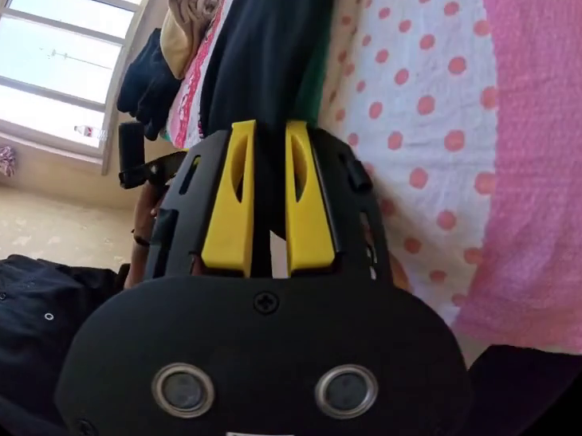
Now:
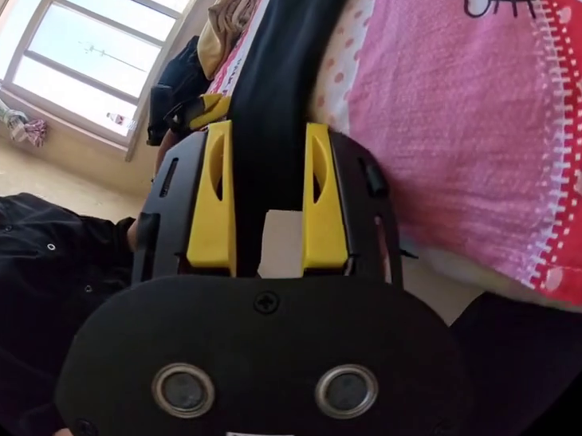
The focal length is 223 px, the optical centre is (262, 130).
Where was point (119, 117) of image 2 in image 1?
[88, 129]
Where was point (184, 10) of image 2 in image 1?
[142, 1]
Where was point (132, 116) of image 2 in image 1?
[101, 126]
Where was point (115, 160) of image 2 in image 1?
[91, 176]
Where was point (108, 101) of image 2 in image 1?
[74, 113]
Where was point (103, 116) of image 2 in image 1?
[71, 131]
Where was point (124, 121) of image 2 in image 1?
[93, 132]
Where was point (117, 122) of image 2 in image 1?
[86, 134]
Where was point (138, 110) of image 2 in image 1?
[106, 118]
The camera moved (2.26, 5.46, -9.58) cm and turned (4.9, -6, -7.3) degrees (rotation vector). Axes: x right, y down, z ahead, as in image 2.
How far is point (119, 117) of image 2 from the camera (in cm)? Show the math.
Same point in image 1: (88, 129)
Lens distortion: too large to triangulate
Depth ≈ 148.6 cm
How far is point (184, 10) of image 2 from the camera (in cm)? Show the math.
Same point in image 1: (142, 1)
Lens distortion: too large to triangulate
Depth ≈ 164.3 cm
